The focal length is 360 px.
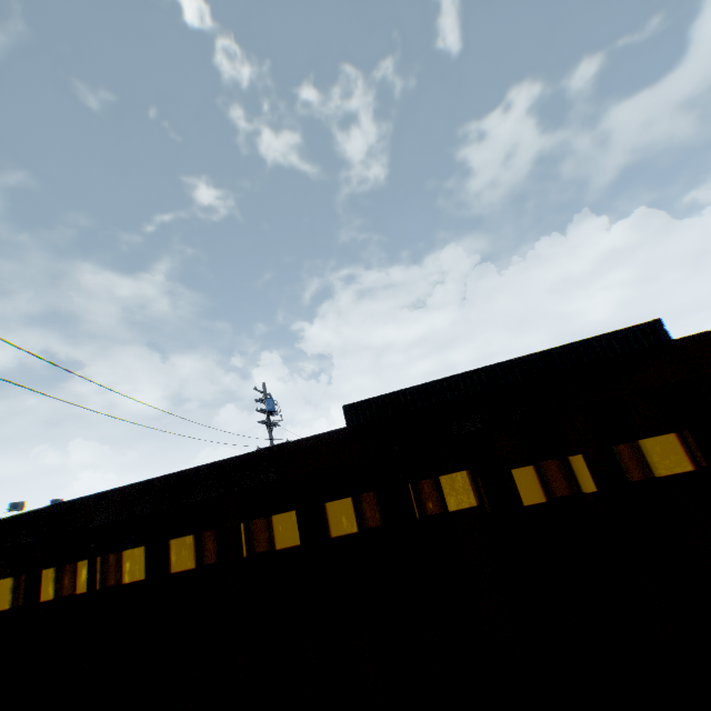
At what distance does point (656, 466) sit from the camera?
152cm

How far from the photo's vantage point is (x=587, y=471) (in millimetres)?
1573

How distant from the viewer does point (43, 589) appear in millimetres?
2010

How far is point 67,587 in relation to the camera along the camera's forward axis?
2004 mm

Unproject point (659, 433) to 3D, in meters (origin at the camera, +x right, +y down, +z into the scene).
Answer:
(1.33, 0.34, 1.55)

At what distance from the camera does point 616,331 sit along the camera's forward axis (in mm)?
13164

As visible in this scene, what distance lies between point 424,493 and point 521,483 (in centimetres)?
44

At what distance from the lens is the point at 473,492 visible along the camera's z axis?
1.65 m

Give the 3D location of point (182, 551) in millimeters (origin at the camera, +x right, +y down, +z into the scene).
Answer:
(-918, 1042, 1890)

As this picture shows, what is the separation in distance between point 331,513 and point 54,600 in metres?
1.67

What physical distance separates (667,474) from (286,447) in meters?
1.74

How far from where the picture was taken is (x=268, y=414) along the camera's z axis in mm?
20828

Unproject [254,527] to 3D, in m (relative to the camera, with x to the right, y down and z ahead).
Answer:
(-0.53, 0.90, 1.86)

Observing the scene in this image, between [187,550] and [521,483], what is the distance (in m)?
1.73

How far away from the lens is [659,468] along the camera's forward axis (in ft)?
4.98

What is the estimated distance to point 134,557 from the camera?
1.94 m
